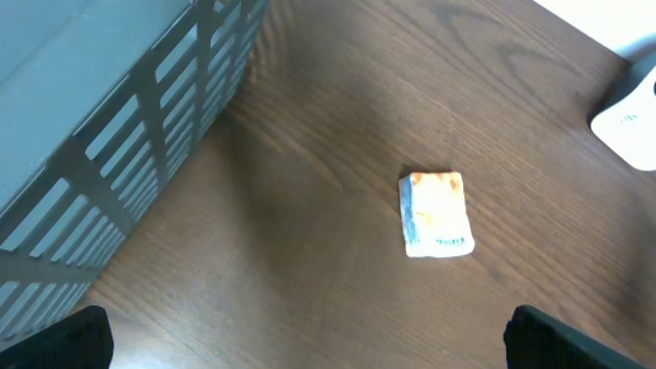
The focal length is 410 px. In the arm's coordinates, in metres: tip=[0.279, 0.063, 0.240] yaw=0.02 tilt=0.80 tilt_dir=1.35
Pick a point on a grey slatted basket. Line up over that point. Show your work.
Grey slatted basket: pixel (1, 258)
Spot straight below the gripper: (228, 322)
Offset right in the picture ≈ -0.086 m
Offset up in the picture ≈ 0.020 m
Picture right, in the arm's axes = (cos(yaw), sin(yaw)) = (cos(0.02), sin(0.02)) = (1.000, 0.020)
Picture up, in the arm's axes = (-sin(yaw), cos(yaw)) = (-0.020, 1.000)
Move = offset right · picture right + offset up · picture up = -0.086 · (1.000, 0.020) + 0.020 · (-0.020, 1.000) = (-0.086, 0.018) m
Goal = tip + move = (0.279, 0.063) + (-0.086, 0.018) = (0.193, 0.081) m
Distance to move = √((-0.086)² + 0.018²) = 0.088 m
Already lined up (within 0.02 m)? 0.088 ≥ 0.02, so no
